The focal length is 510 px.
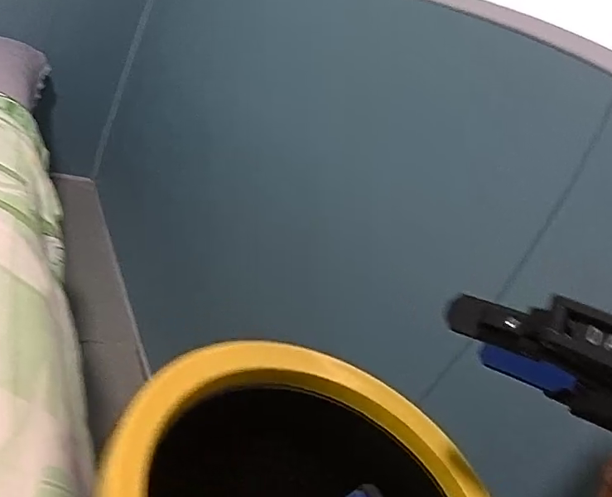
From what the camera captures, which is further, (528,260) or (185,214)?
(185,214)

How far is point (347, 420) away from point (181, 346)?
621mm

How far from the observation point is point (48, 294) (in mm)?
373

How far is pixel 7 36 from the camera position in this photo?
4.313ft

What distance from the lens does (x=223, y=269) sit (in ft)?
2.78

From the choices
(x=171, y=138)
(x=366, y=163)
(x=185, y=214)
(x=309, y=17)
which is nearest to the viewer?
(x=366, y=163)

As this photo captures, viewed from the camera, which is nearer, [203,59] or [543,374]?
[543,374]

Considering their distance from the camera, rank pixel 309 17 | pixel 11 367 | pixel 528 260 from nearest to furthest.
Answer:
pixel 11 367, pixel 528 260, pixel 309 17

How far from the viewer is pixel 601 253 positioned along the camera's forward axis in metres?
0.36

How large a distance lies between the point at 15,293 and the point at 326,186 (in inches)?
16.90

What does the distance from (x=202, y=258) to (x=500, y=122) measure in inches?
23.83

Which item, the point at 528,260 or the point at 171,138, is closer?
the point at 528,260

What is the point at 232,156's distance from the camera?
88.5 centimetres

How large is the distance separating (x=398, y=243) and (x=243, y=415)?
0.28 metres

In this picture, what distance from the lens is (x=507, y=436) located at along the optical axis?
398mm

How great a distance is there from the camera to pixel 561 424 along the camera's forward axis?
36.1 centimetres

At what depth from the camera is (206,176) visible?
95.6 cm

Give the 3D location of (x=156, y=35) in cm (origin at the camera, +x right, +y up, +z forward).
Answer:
(-39.5, 64.9, 137.5)

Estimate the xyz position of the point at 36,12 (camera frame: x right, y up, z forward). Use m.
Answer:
(-0.765, 0.796, 1.322)

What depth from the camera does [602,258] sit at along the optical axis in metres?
0.36

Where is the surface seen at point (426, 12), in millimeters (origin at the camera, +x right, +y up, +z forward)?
(158, 284, 554)

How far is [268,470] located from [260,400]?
80 mm

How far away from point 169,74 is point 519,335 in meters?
1.20
